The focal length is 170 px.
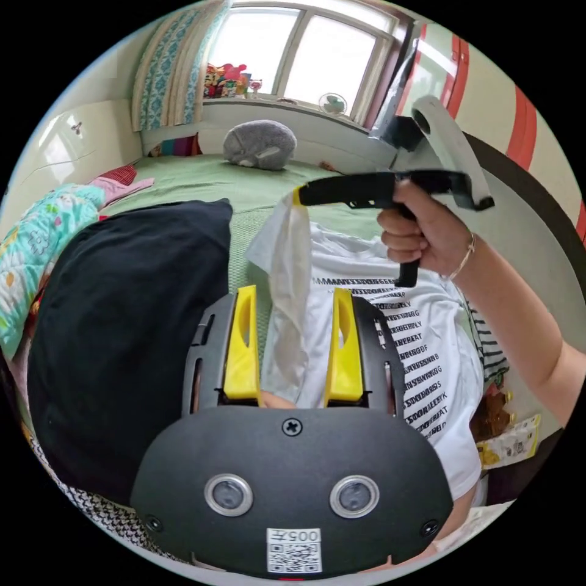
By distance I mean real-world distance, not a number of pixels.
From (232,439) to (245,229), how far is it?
472 mm

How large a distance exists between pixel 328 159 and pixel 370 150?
50.9 cm

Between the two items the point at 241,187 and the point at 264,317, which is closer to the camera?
the point at 264,317

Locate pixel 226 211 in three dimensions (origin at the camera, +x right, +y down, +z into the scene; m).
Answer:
(-0.115, -0.143, 0.254)

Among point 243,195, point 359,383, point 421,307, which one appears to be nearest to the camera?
point 359,383

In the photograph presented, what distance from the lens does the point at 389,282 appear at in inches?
16.47

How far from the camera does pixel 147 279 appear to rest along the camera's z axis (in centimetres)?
14.9

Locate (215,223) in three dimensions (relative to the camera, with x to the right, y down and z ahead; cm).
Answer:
(-11.8, -10.9, 22.6)

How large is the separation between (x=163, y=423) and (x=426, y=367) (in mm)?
449

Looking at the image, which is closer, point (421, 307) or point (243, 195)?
point (421, 307)

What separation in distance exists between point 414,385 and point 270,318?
310mm

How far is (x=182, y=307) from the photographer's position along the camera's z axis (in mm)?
159

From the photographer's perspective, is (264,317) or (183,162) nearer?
(264,317)

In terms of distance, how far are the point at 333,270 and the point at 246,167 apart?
40.00 inches

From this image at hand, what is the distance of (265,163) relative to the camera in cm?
91.8

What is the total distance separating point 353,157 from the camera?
53.01 inches

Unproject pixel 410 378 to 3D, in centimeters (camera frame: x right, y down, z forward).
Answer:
(22.8, 16.1, 27.2)

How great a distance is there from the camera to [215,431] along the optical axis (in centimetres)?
4.2

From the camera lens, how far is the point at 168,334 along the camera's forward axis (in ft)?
0.463

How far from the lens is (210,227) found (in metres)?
0.218

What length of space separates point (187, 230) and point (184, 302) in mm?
110

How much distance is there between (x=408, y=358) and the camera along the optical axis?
0.302 m

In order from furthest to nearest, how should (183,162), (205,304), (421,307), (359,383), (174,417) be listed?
1. (183,162)
2. (421,307)
3. (205,304)
4. (174,417)
5. (359,383)
